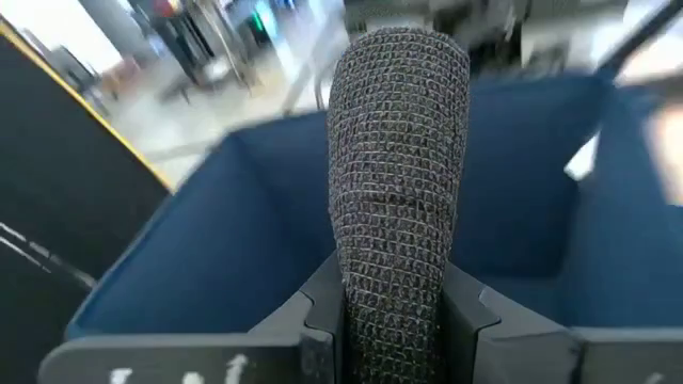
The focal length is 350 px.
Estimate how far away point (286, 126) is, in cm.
37.2
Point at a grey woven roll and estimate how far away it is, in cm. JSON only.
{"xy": [397, 160], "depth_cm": 7.9}
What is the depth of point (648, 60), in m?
0.556
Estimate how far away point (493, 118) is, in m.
0.308
